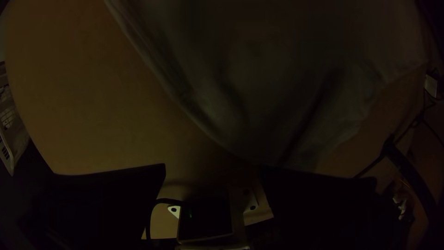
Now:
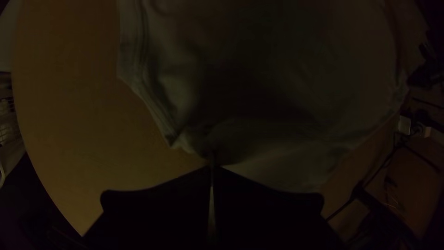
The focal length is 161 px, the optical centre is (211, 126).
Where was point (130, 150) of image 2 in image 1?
[94, 64]
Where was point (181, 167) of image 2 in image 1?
[150, 74]
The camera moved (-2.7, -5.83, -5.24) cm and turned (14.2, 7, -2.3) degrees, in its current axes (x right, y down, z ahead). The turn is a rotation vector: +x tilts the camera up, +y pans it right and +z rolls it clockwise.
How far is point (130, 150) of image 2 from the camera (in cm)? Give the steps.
In image 1: (94, 64)
Lens distortion: too large to triangulate
Depth ≈ 15.4 cm
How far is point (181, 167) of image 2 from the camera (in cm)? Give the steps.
In image 1: (150, 74)
Lens distortion: too large to triangulate
Depth ≈ 16.5 cm
